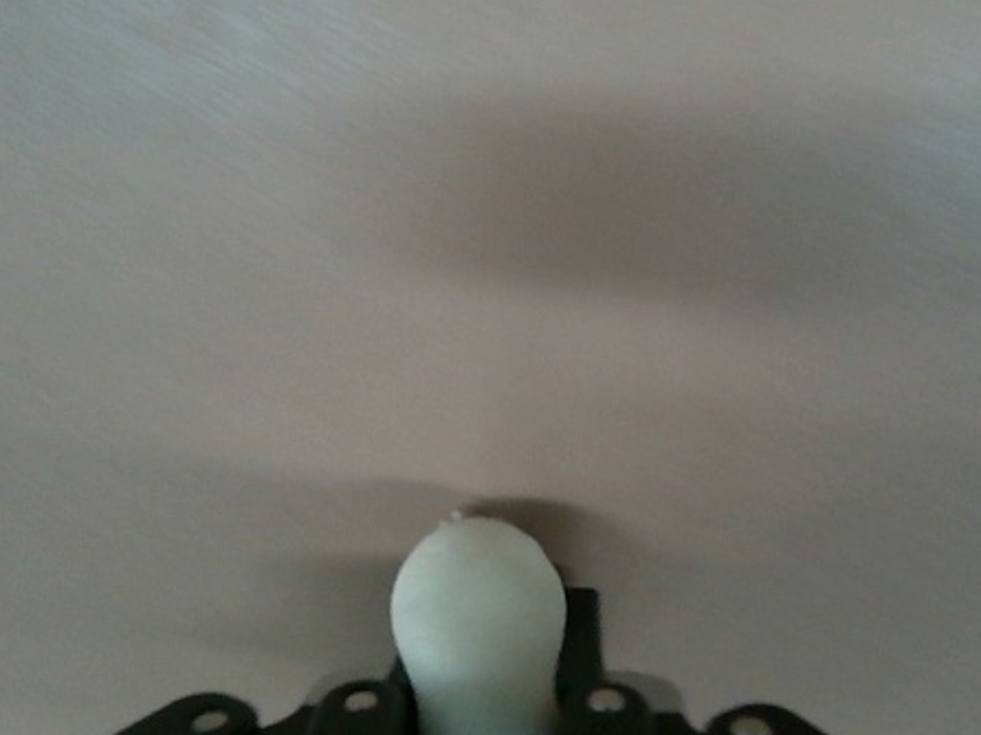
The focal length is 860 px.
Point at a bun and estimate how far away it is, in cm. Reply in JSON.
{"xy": [478, 659], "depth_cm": 12.6}
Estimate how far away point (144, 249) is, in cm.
14.5
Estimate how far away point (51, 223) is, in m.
0.14
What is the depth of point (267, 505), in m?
0.16
